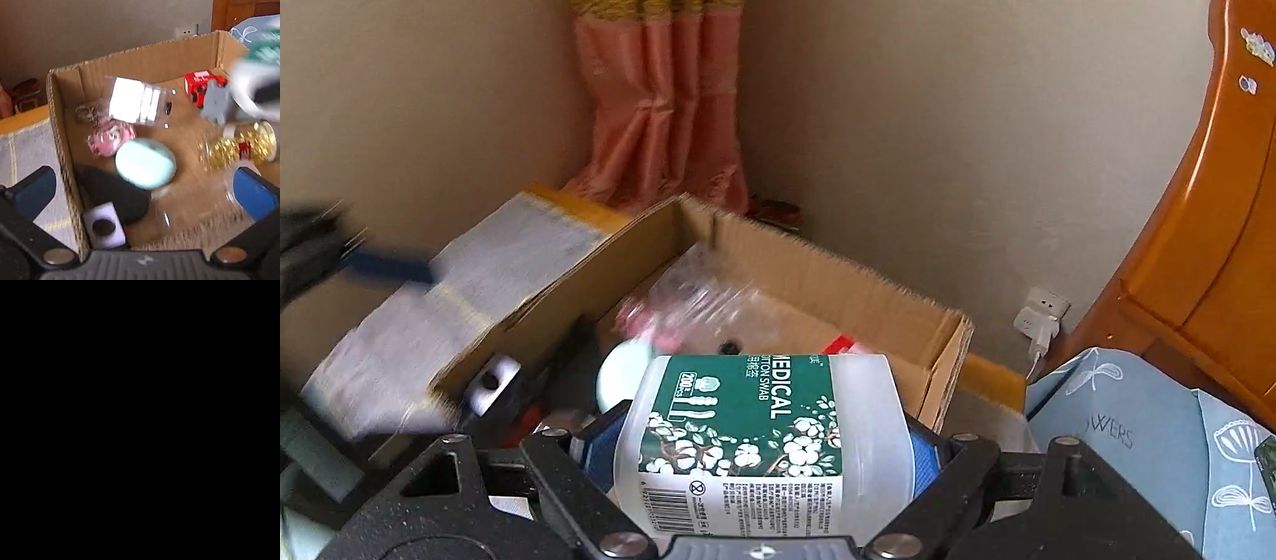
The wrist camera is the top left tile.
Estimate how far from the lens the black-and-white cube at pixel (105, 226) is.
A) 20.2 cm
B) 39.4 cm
A
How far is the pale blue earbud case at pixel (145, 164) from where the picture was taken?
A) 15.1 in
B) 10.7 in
B
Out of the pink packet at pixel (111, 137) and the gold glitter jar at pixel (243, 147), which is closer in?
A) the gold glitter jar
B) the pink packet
A
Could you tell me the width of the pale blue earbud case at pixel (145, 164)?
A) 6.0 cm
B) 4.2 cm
A
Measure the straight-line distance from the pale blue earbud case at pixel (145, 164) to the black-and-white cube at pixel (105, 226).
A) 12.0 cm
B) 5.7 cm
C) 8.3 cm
C
